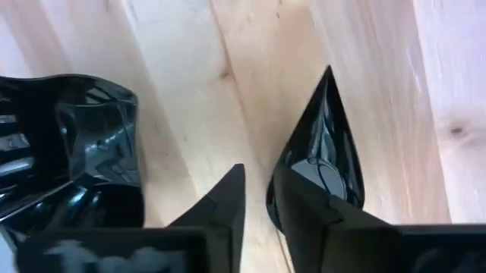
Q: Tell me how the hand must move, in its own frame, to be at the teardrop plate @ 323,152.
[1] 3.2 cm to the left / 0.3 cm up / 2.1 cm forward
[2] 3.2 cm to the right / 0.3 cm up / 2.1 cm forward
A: [2]
